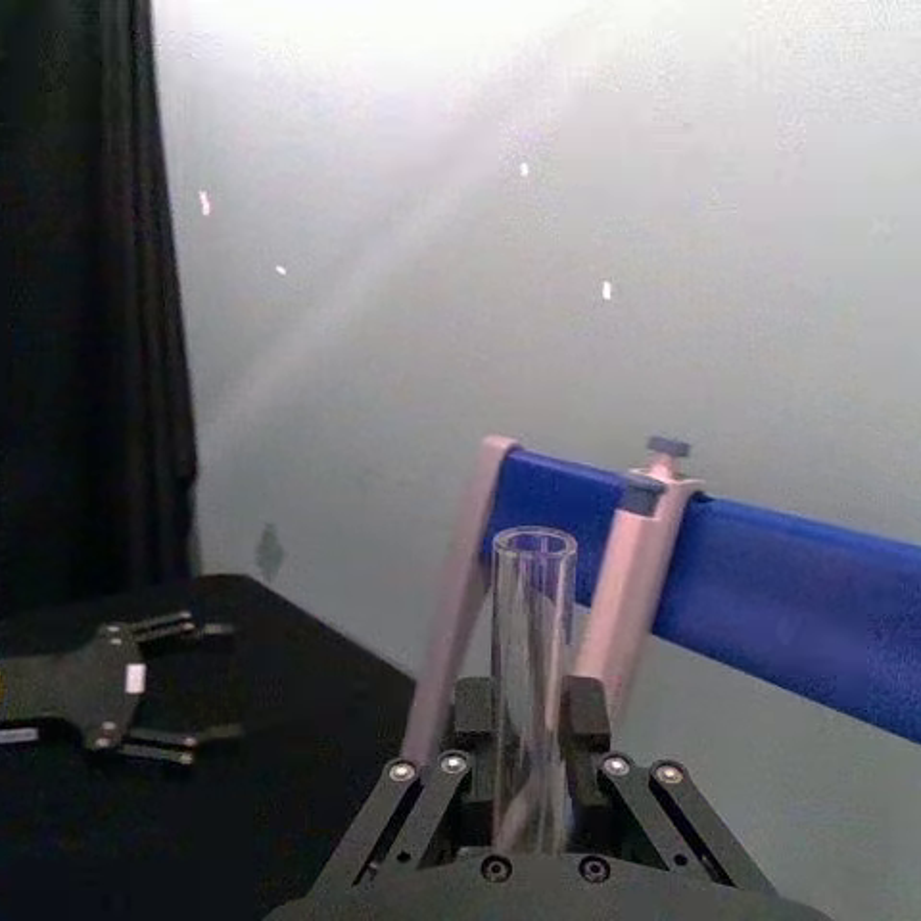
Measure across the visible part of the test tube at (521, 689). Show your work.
True span: about 1.2 cm
Opposite edges: (494, 689), (559, 691)
Apparent span = sqrt((559 - 494)^2 + (691 - 689)^2) = 65 px
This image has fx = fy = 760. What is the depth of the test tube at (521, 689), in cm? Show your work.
Distance = focal length * true span / apparent span = 760 * 1.2 / 65 = 14.0 cm
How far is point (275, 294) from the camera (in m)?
0.810
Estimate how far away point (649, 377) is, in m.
0.483
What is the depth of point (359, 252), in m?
0.692
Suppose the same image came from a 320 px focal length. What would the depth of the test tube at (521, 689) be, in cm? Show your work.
Distance = focal length * true span / apparent span = 320 * 1.2 / 65 = 5.9 cm
